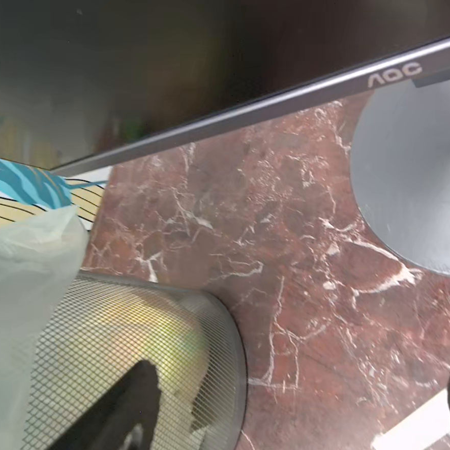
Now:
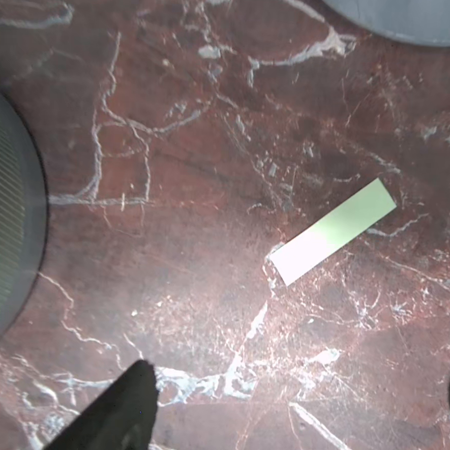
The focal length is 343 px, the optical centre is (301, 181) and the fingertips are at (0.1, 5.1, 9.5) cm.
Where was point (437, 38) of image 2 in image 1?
out of view
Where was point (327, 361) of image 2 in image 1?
out of view
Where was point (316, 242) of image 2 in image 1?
[407, 438]
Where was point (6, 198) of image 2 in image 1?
[228, 379]
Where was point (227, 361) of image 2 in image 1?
out of view
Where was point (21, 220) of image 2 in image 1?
[235, 393]
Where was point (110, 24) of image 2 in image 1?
[278, 271]
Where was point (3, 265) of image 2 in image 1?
[226, 422]
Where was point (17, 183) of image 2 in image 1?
[233, 369]
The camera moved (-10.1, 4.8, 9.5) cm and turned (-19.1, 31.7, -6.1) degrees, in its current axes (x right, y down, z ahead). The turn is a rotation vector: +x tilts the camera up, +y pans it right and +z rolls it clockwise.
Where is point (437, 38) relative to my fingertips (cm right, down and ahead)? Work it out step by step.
Match in image 1: out of view, so can't triangulate
Estimated depth ≈ 18.6 cm
Right of the camera ≈ 7.4 cm
Down from the camera ≈ -7.2 cm
Offset = (right, down, depth) - fingertips = (7.4, -7.2, 18.6) - (0.1, 5.1, 9.5) = (7.3, -12.3, 9.1) cm
Between the fingers? no
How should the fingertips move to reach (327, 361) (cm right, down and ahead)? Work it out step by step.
Match in image 1: out of view, so can't triangulate
Estimated depth ≈ 19.8 cm
Right of the camera ≈ 1.5 cm
Down from the camera ≈ 9.7 cm
Offset = (right, down, depth) - fingertips = (1.5, 9.7, 19.8) - (0.1, 5.1, 9.5) = (1.4, 4.6, 10.3) cm
Between the fingers? no
